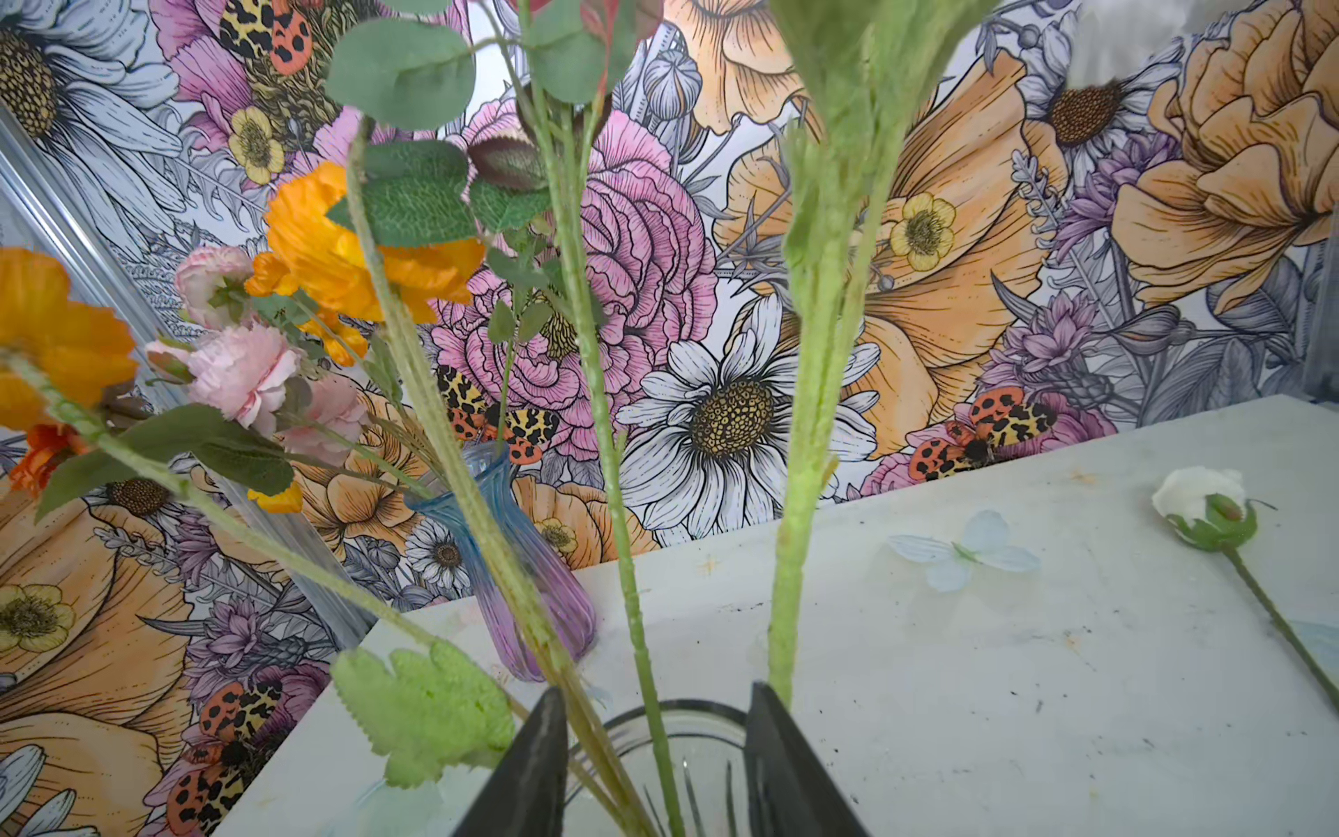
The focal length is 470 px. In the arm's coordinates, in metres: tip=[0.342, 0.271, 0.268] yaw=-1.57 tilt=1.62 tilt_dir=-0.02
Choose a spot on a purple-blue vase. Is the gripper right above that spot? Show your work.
Purple-blue vase: pixel (565, 597)
Going straight down, the gripper lands: below the image
Offset right in the image ≈ -0.172 m
Offset up in the image ≈ 0.320 m
Image right, in the arm's axes = (cos(yaw), sin(yaw)) = (cos(-1.57), sin(-1.57)) = (0.001, -1.000)
Image up, in the arm's axes = (-sin(yaw), cos(yaw)) = (1.000, 0.001)
Move = offset right × image right + offset up × image up = -0.172 × (0.001, -1.000) + 0.320 × (1.000, 0.001) = (0.320, 0.172) m
Goal = tip + move = (0.342, 0.271) + (0.320, 0.172) = (0.662, 0.443) m
Distance to move = √(0.320² + 0.172²) = 0.363 m
Lined up (within 0.02 m)? 0.363 ≥ 0.02, so no
